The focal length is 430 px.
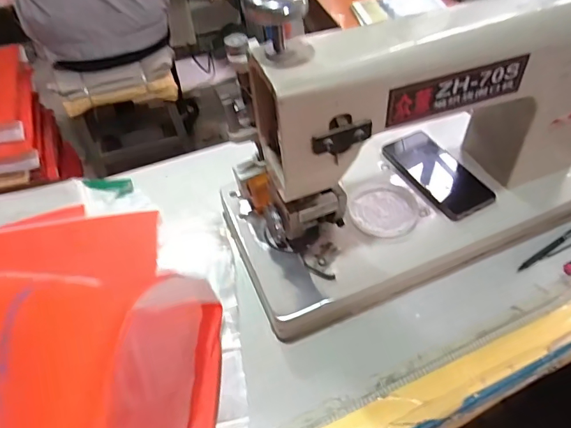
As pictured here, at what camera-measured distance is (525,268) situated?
1.822 feet

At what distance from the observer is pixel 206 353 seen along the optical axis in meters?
0.493

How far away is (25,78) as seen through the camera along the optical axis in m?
1.492

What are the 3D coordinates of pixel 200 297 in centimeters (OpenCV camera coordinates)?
(-9.9, 10.1, 53.3)

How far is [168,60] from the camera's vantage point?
138.7 cm

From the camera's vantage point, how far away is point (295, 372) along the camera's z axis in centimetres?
49.4

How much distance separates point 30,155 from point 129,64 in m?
0.395

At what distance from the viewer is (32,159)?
134.4 cm

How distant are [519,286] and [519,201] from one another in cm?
11.5

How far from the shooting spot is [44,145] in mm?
1500

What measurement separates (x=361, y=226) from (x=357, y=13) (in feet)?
2.286

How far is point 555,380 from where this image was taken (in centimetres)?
99.8

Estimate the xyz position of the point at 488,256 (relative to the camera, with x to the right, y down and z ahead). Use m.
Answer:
(0.269, 0.056, 0.548)

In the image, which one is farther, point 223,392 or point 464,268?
point 464,268

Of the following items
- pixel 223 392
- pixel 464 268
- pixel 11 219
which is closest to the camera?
pixel 223 392

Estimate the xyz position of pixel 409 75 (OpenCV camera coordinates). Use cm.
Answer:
(11.5, -12.6, 39.0)

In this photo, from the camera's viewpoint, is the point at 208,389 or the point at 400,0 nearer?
the point at 208,389

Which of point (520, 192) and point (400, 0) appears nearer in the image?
point (520, 192)

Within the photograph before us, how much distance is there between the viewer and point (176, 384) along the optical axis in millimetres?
463

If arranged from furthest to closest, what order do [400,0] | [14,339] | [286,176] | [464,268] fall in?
[400,0] → [464,268] → [286,176] → [14,339]

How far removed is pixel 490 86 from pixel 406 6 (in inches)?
27.76

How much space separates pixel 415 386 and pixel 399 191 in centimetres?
25.5

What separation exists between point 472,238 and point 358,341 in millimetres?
201
